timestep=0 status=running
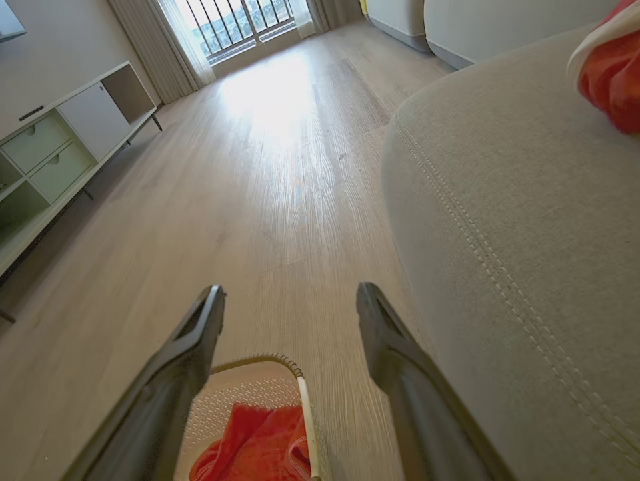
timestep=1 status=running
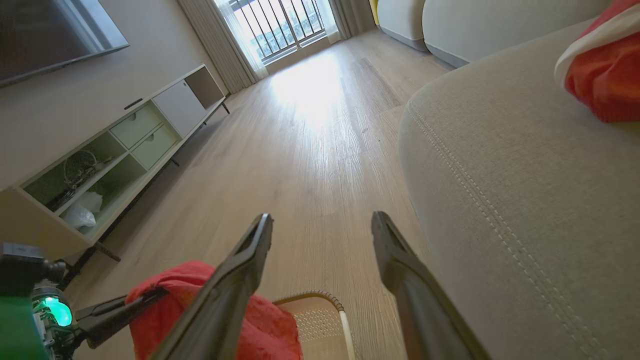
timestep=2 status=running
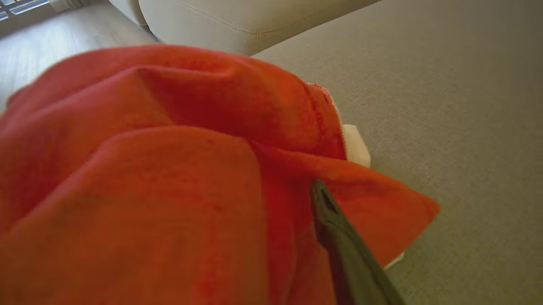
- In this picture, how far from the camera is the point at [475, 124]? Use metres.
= 0.217
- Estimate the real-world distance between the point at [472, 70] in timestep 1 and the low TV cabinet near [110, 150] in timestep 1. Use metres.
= 1.655
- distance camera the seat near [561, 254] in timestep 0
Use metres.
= 0.197
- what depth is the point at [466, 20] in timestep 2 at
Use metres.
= 0.381
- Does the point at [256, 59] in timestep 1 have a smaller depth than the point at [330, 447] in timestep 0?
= nope
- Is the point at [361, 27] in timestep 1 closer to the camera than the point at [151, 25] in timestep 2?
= nope
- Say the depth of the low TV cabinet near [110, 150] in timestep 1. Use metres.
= 1.307
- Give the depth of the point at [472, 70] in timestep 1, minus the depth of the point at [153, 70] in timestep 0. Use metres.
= -2.556
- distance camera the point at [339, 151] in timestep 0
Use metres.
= 1.157
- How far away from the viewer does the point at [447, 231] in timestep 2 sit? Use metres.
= 0.159
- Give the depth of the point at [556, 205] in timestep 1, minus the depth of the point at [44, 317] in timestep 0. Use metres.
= -0.844
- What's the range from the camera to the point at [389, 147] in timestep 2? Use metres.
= 0.209
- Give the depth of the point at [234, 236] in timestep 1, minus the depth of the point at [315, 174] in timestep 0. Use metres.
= -0.175
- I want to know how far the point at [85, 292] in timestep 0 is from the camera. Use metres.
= 1.041
